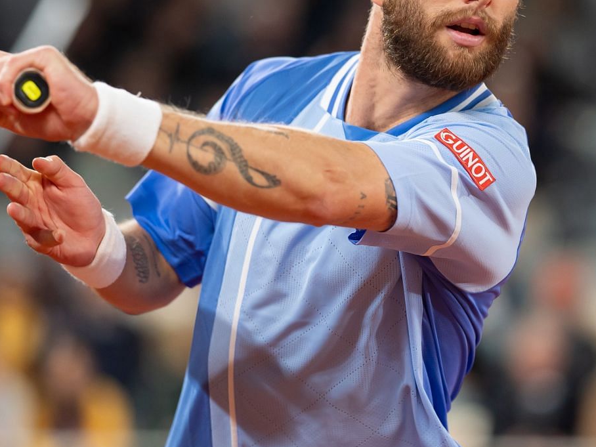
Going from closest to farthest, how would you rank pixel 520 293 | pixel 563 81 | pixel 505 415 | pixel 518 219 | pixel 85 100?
pixel 85 100 → pixel 518 219 → pixel 505 415 → pixel 520 293 → pixel 563 81

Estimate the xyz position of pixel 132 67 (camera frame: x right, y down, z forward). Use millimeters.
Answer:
(-1233, -1163, 22910)

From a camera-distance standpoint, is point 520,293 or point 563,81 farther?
point 563,81

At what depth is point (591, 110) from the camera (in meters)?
24.5

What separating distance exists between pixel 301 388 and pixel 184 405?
1.77ft

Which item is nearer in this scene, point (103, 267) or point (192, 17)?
point (103, 267)

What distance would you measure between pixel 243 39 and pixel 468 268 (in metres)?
17.2

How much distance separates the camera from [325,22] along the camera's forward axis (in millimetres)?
23632

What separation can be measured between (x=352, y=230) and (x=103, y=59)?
17.0 meters

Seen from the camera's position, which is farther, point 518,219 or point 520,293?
point 520,293

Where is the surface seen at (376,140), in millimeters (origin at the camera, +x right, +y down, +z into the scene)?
(168, -177, 6571)

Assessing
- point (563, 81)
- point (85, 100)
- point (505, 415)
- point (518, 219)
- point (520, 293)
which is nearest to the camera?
point (85, 100)

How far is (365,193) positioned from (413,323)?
37.6 inches

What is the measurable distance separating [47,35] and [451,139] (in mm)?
19051

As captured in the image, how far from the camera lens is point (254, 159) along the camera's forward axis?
586 centimetres

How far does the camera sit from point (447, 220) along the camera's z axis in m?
6.25

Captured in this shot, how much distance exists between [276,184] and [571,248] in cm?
1607

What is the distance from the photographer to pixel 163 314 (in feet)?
65.4

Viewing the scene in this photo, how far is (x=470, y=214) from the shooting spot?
20.9 feet

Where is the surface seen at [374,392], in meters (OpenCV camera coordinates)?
(0.17, 0.38, 6.88)

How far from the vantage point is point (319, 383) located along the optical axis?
6899 millimetres

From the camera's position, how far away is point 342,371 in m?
6.87

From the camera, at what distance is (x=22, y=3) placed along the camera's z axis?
26.4 metres
